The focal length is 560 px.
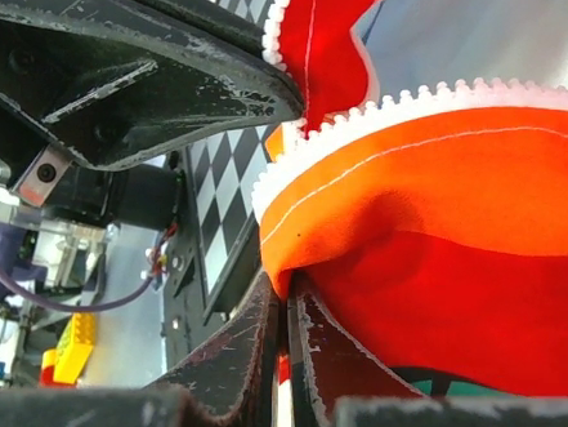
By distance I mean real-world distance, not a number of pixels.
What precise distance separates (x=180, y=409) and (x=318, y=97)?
0.110m

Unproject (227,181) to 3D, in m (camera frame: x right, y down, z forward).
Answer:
(-0.040, -0.023, 0.402)

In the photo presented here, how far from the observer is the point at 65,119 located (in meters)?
0.167

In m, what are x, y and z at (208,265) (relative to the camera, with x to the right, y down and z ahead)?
(-0.054, 0.037, 0.403)

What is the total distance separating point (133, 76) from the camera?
145mm

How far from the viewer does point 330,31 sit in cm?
13.3

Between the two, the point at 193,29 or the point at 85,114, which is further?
the point at 85,114

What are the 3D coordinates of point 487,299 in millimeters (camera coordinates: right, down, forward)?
(51, 22, 138)

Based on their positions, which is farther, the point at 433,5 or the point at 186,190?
the point at 186,190

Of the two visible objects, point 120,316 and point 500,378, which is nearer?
point 500,378

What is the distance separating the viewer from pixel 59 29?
0.433 feet

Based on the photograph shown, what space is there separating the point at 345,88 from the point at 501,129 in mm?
41

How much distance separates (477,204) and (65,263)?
4.625 feet

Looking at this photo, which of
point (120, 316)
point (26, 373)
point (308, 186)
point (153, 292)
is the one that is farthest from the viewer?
point (26, 373)

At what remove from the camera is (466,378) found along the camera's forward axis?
5.42 inches

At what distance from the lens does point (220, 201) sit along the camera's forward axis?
16.10 inches

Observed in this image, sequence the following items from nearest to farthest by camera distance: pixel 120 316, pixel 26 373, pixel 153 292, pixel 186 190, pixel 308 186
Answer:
1. pixel 308 186
2. pixel 186 190
3. pixel 153 292
4. pixel 120 316
5. pixel 26 373

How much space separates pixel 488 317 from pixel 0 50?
0.484ft

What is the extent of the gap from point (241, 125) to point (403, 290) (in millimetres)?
60

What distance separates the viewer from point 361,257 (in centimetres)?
13.7

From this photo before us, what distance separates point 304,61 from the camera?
5.20 inches

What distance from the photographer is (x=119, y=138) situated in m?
0.177

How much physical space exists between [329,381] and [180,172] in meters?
0.483
